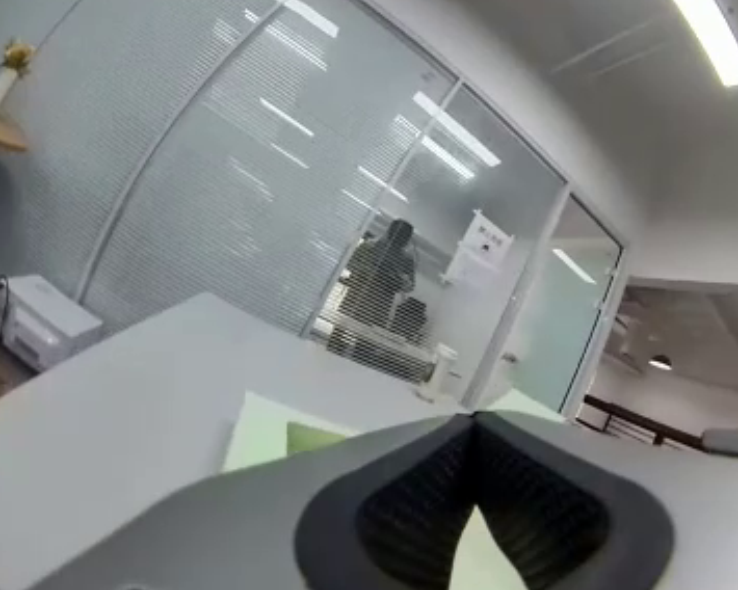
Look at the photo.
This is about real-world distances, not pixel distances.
- the spot at pixel column 414, row 77 to the spot at pixel column 666, row 13 straight line: 152 cm
- the spot at pixel column 196, row 79 distance from the spot at pixel column 643, row 356: 700 cm
- the spot at pixel column 687, row 113–the spot at pixel column 709, row 289 distance: 162 cm
- the spot at pixel column 666, row 13 z distance from camera: 78 cm
- more distant: the spot at pixel column 414, row 77 or the spot at pixel column 643, row 356: the spot at pixel column 643, row 356
- the spot at pixel column 736, row 167 depth: 134 cm
